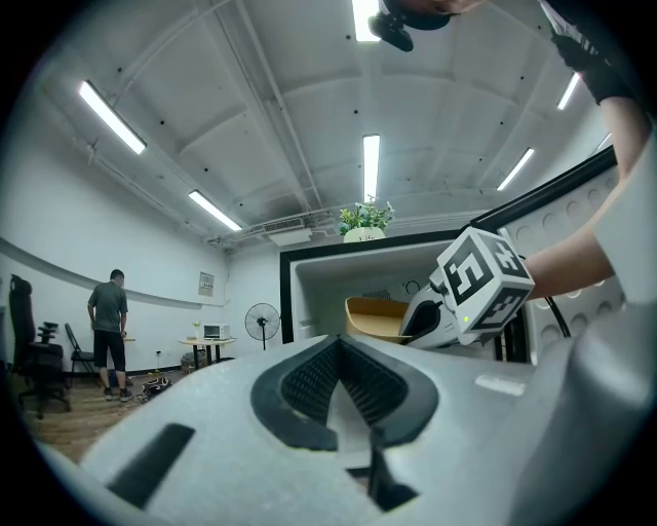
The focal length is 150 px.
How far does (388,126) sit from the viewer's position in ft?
6.299

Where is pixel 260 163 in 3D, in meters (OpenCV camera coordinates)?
(-1.161, -1.609, 2.172)

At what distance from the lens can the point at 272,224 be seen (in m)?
3.123

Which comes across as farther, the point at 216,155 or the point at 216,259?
the point at 216,259

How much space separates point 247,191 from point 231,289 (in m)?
2.547

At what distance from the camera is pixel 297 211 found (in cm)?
344.1

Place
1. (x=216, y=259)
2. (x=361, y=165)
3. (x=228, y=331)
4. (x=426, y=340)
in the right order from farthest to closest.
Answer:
(x=216, y=259)
(x=361, y=165)
(x=228, y=331)
(x=426, y=340)

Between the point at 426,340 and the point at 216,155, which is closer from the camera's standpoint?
the point at 426,340

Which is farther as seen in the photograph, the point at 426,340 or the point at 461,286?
the point at 426,340

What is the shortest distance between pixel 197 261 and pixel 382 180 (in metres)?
4.528

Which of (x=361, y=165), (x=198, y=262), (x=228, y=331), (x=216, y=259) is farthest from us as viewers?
(x=216, y=259)

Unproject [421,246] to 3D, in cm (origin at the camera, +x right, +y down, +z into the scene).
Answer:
(17.3, -3.0, 27.1)

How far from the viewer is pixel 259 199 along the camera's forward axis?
289.6 centimetres

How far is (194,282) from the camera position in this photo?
9.171ft

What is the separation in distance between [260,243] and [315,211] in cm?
206.5

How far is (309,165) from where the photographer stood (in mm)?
2473

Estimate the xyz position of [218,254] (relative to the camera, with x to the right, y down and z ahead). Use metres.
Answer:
(-2.965, -0.194, 3.554)

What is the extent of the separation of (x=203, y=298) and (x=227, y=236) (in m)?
1.591

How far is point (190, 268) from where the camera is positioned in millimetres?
2727

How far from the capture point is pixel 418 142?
2.167m

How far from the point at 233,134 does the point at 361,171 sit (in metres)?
2.261

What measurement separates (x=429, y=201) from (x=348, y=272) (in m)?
4.268

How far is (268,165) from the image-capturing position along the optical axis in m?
2.248
